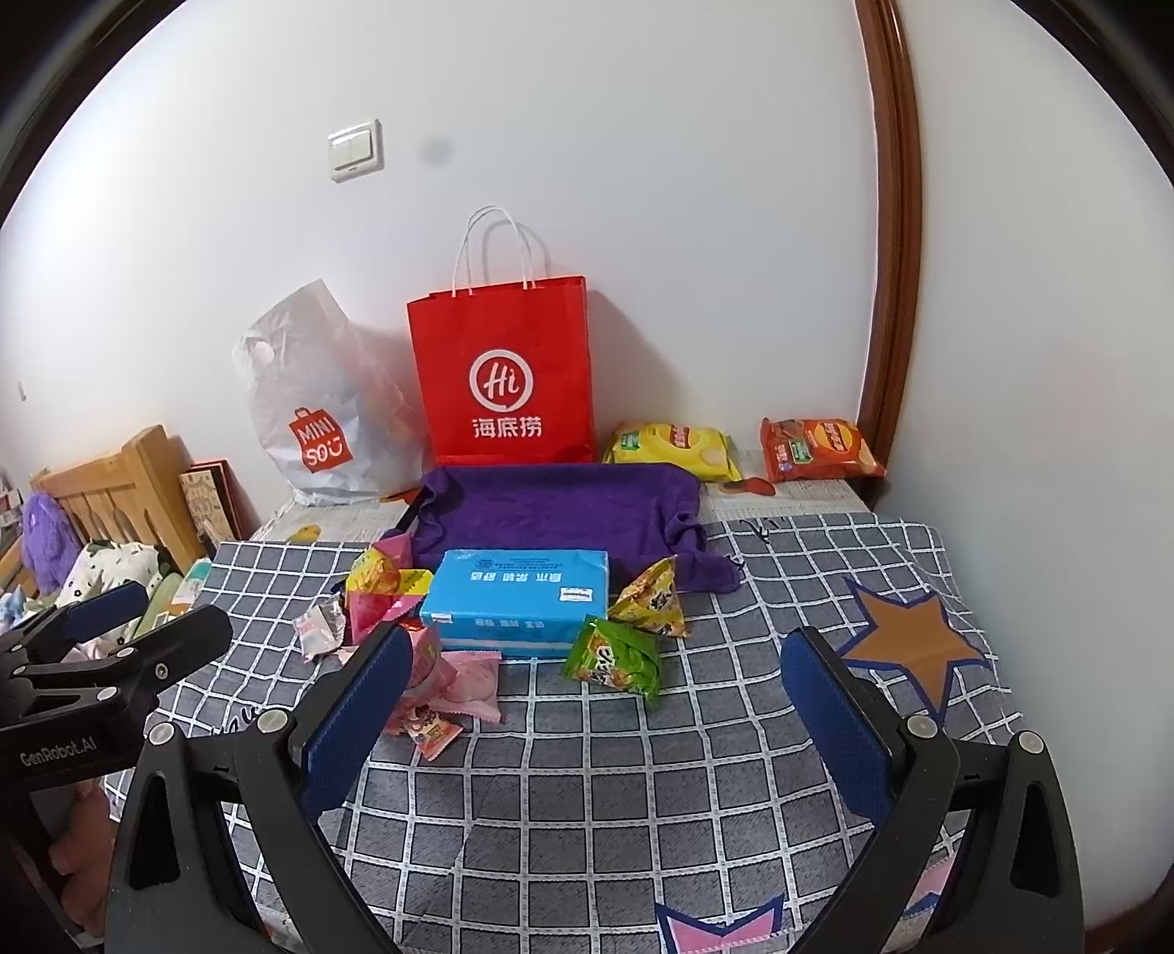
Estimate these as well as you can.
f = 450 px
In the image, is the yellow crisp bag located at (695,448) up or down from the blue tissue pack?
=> Up
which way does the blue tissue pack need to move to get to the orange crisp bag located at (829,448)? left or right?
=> Right
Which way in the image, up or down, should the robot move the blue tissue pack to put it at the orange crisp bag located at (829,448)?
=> Up
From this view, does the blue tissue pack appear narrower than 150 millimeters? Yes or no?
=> Yes
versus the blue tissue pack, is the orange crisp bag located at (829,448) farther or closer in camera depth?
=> Farther
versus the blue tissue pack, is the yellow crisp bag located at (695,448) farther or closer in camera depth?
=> Farther
